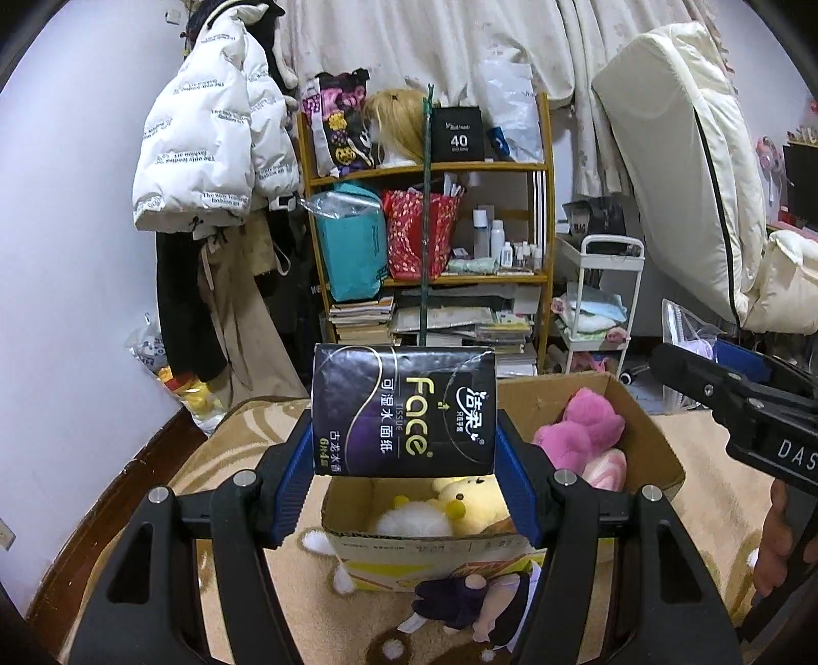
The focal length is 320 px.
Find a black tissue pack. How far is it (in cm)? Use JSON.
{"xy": [403, 412], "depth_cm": 10.3}
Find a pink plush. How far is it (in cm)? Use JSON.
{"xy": [583, 427], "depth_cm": 22.6}
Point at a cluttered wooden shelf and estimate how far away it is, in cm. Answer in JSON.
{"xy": [439, 276], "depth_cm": 89.7}
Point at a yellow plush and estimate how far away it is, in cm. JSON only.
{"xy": [471, 506], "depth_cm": 22.3}
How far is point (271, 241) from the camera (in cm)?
88.3
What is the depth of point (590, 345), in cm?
74.9
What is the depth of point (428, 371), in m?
0.11
